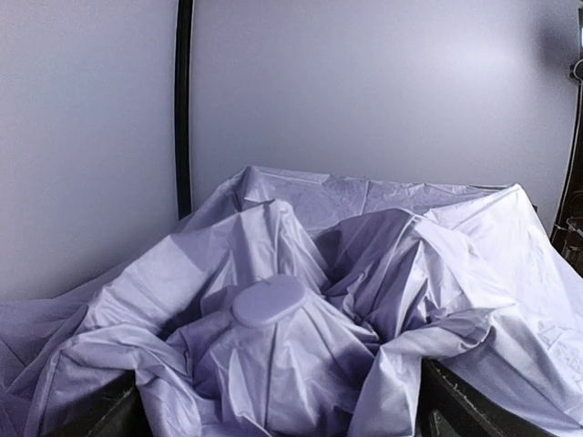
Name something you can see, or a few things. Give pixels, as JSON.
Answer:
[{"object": "round lavender top cap", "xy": [269, 299]}]

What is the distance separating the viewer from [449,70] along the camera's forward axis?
560 millimetres

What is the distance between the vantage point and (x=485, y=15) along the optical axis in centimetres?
48.3

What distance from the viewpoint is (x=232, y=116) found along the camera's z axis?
2.546 feet

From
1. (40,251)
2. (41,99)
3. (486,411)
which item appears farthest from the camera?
(40,251)

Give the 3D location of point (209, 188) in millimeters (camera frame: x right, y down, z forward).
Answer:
(-209, -90, 867)

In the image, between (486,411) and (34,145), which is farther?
(34,145)

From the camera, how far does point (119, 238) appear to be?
26.38 inches

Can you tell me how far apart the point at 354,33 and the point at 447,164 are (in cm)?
36.2

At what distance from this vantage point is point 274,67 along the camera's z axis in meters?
0.70

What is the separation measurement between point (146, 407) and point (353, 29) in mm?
745

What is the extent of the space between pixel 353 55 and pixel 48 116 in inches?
25.25

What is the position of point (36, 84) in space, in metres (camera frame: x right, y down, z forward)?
(-0.437, -0.240, 0.396)

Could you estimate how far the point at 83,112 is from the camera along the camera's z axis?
514mm

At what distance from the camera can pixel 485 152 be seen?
1.924ft

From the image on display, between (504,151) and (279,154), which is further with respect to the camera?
(279,154)

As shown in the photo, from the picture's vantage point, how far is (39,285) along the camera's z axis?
0.46 meters

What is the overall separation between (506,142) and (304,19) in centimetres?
54.1
